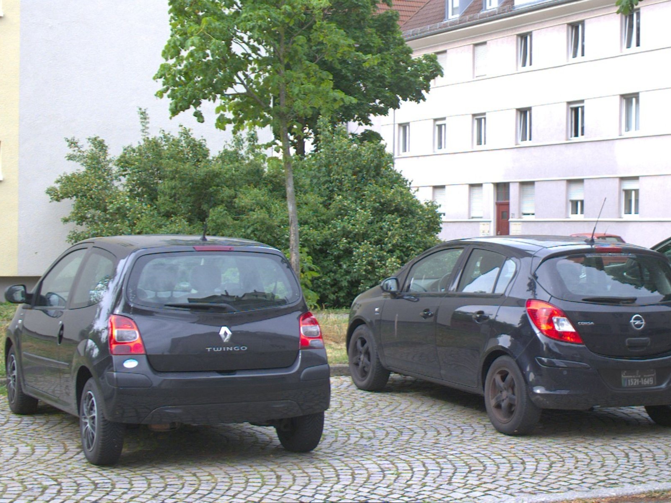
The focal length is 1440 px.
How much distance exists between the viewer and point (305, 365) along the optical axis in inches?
375

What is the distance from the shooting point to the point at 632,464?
32.7ft

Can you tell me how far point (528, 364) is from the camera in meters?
10.7

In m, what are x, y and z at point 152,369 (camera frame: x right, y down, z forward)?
(-1.15, 0.74, 9.08)

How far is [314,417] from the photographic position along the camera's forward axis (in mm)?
9517

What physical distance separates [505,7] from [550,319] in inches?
2081

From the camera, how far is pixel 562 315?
34.6 feet

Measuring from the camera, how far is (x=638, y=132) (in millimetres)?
52521

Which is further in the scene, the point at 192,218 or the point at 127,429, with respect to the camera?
the point at 192,218

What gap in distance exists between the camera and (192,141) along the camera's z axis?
2310 cm

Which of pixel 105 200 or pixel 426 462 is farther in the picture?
pixel 105 200

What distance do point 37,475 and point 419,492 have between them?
2.45 m

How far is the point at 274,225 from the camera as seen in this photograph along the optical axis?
22.7 meters

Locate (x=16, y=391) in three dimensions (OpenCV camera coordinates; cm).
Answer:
(-279, 122, 1259)

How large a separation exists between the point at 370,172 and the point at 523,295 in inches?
559

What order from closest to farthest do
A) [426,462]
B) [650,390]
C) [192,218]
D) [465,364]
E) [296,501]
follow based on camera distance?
[296,501] → [426,462] → [650,390] → [465,364] → [192,218]

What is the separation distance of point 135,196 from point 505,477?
47.4 feet

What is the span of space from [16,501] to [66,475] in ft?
2.35

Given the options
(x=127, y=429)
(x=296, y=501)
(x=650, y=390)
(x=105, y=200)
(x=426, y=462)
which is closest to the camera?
(x=296, y=501)

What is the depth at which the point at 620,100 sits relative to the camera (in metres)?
53.2

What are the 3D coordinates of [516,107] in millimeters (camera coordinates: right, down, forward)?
(7514, -5962, 59615)

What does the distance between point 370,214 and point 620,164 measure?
3088cm

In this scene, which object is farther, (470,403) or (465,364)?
(470,403)
